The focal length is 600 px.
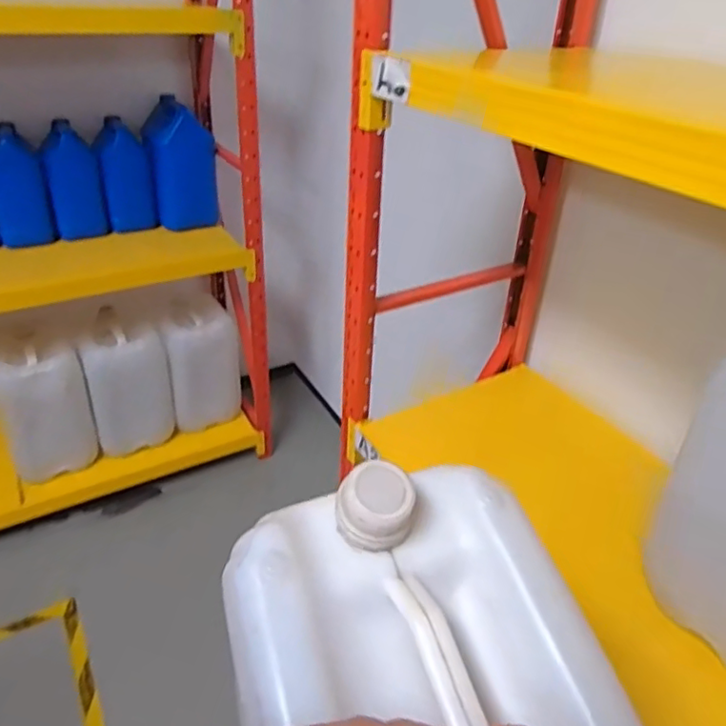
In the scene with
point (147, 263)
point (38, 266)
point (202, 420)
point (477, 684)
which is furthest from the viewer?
point (202, 420)

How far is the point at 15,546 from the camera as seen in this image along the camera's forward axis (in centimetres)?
186.3

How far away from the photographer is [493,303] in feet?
4.973

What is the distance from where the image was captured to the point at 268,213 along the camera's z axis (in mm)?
2165

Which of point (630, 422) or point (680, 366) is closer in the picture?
point (680, 366)

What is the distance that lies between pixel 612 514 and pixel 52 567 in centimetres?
166.3

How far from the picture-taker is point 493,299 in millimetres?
1513

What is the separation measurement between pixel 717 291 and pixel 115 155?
4.986ft

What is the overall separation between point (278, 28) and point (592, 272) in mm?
1323

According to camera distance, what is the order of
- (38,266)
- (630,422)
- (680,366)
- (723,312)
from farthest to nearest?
(38,266), (630,422), (680,366), (723,312)

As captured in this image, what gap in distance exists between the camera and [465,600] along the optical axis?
0.405 meters

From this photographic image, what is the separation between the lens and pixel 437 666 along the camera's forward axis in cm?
35.7

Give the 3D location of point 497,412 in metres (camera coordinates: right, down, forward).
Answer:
(0.224, 0.080, 1.009)

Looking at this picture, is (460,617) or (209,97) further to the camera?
(209,97)

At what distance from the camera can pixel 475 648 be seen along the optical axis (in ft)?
1.295

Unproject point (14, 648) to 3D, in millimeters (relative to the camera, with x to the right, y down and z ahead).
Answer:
(-864, 703, 1559)

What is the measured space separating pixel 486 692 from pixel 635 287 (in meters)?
0.840

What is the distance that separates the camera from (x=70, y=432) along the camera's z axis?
1.847 meters

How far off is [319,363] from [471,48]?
1.687 m

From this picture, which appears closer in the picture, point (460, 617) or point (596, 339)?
point (460, 617)

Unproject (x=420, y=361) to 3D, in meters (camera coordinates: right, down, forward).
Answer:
(0.152, -0.006, 1.581)

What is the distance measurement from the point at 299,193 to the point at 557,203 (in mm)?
1217

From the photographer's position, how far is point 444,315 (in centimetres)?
153.6
